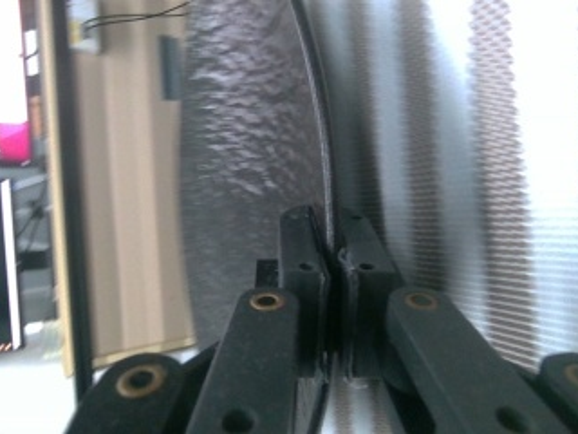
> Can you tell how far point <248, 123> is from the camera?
19.5cm.
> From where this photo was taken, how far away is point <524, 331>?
9.0cm.
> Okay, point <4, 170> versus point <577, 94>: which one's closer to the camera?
Point <577, 94>.
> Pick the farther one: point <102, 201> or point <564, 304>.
Point <102, 201>.
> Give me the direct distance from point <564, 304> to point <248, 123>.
15.1cm.
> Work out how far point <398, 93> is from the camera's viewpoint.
11.9cm.
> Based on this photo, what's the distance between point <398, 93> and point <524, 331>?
7.3cm.
